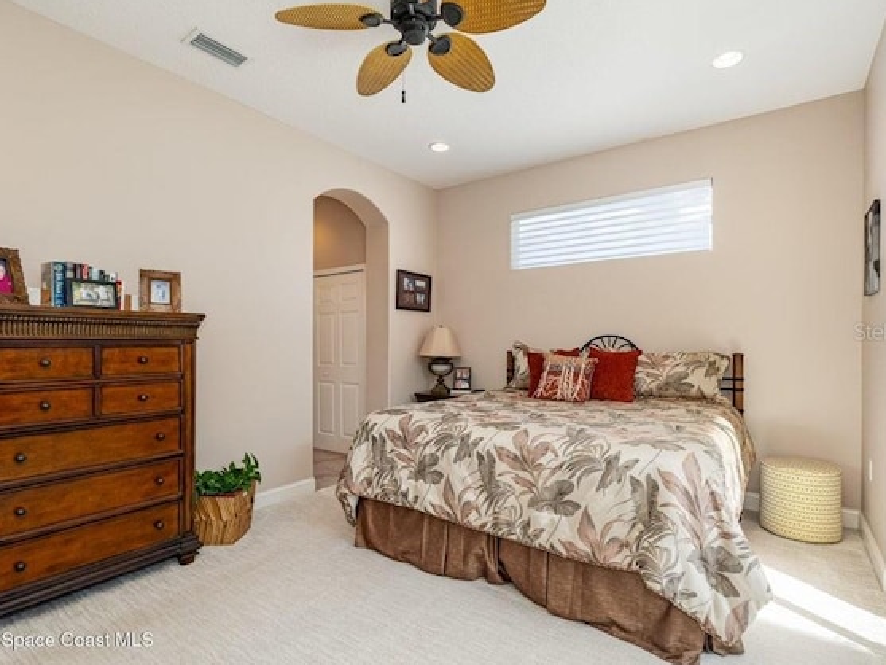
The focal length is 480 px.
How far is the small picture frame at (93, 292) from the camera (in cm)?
229.3
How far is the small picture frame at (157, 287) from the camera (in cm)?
267.8
